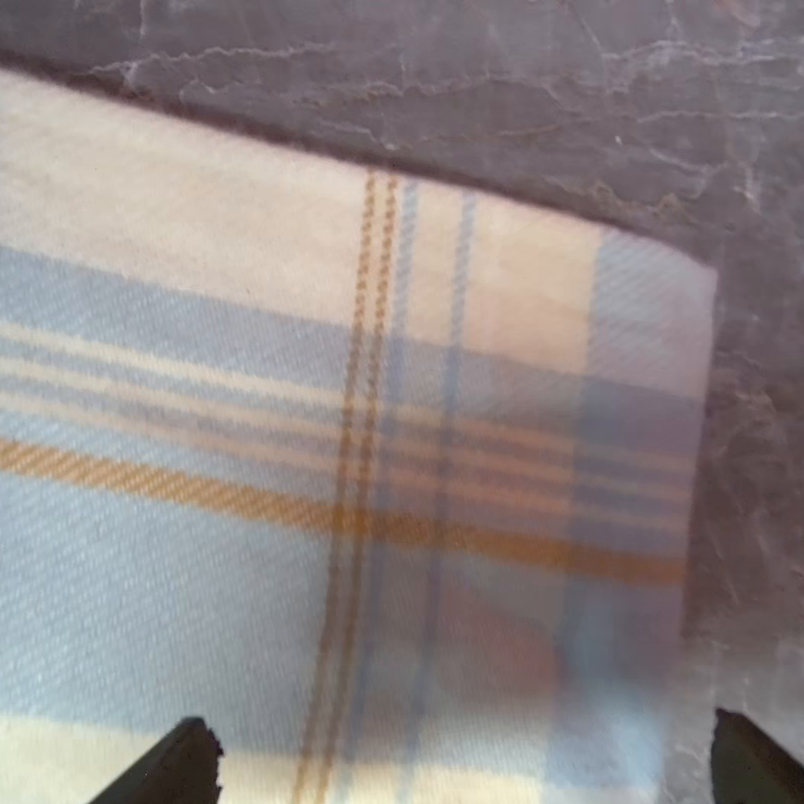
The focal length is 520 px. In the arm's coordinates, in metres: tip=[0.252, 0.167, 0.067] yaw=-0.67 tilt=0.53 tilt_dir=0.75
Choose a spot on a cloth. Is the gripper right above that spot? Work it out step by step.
Cloth: pixel (199, 421)
Spot straight below the gripper: (440, 647)
Offset right in the picture ≈ -0.058 m
Offset up in the picture ≈ 0.057 m
Picture right, in the arm's axes = (cos(yaw), sin(yaw)) = (cos(-0.67), sin(-0.67)) = (0.784, -0.621)
Picture up, in the arm's axes = (-sin(yaw), cos(yaw)) = (0.621, 0.784)
Move = offset right × picture right + offset up × picture up = -0.058 × (0.784, -0.621) + 0.057 × (0.621, 0.784) = (-0.010, 0.081) m
Goal = tip + move = (0.252, 0.167) + (-0.010, 0.081) = (0.242, 0.248) m
Distance to move = √((-0.010)² + 0.081²) = 0.082 m
Lined up (within 0.02 m)? 0.082 ≥ 0.02, so no
